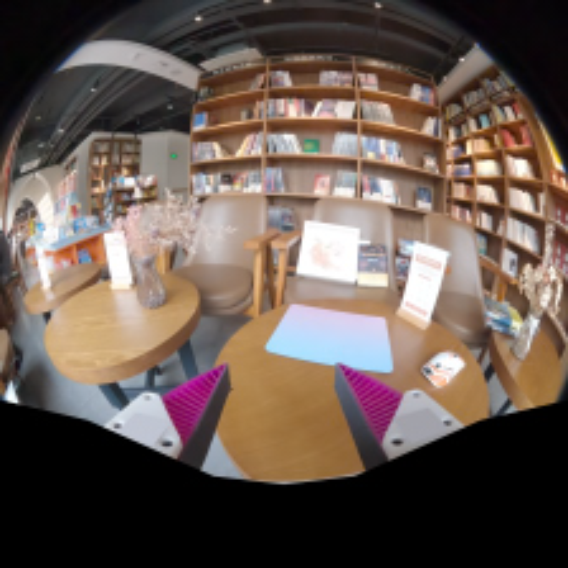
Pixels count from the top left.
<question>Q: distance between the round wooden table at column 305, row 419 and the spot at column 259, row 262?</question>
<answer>About 74.1 cm.</answer>
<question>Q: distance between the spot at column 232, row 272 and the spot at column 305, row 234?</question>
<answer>About 42.2 cm.</answer>
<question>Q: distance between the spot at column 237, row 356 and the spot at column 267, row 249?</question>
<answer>About 90.8 cm.</answer>
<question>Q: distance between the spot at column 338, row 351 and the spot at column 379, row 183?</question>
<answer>About 174.3 cm.</answer>
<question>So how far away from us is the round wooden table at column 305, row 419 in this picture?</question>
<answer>Its depth is about 28.7 cm.</answer>
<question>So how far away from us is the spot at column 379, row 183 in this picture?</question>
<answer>Roughly 166.9 cm.</answer>
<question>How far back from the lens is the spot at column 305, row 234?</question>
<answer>I'd say 110.5 cm.</answer>
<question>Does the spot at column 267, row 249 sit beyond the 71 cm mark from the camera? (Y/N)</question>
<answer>Y</answer>
